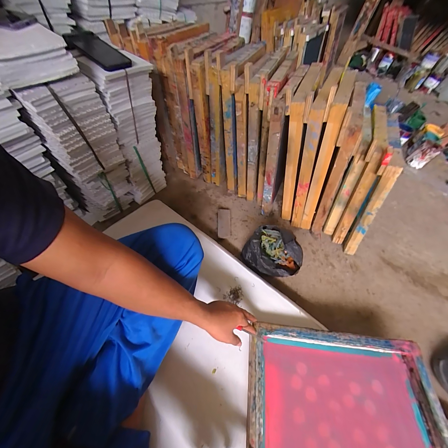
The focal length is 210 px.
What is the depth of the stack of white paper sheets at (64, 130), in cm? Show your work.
Edges: (43, 84), (89, 178)
Actual span: about 29.5 cm
Span in pixels = sqrt((89 - 43)^2 + (178 - 84)^2) = 105 px
Depth = focal length * actual span / span in pixels = 210 * 29.5 / 105 = 59.0 cm
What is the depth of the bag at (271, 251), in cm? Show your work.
Edges: (240, 254), (303, 254)
Actual span: about 21.5 cm
Span in pixels = 303 - 240 = 63 px
Depth = focal length * actual span / span in pixels = 210 * 21.5 / 63 = 71.7 cm
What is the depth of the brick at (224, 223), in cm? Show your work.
Edges: (224, 208), (224, 239)
Actual span: about 12.6 cm
Span in pixels = 239 - 208 = 31 px
Depth = focal length * actual span / span in pixels = 210 * 12.6 / 31 = 85.4 cm
